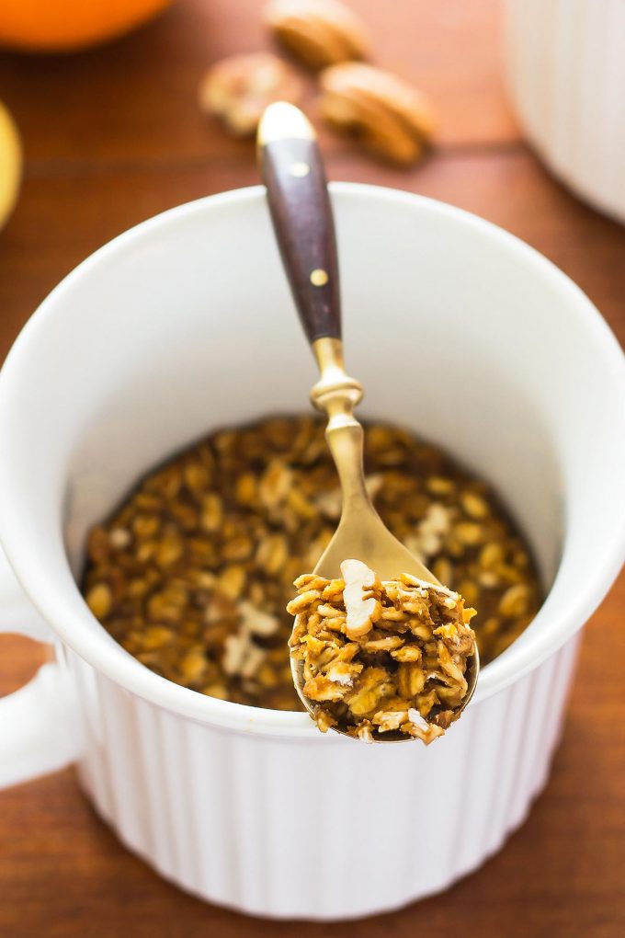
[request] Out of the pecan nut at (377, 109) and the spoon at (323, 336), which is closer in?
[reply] The spoon is nearer the lens.
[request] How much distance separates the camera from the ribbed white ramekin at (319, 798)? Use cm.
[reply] Roughly 33.0 cm.
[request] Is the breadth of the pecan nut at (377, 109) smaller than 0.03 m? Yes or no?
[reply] Yes
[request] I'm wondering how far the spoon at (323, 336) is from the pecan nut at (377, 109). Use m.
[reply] They're about 0.134 m apart.
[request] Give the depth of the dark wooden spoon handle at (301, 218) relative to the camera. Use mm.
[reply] The dark wooden spoon handle at (301, 218) sits about 355 mm away.
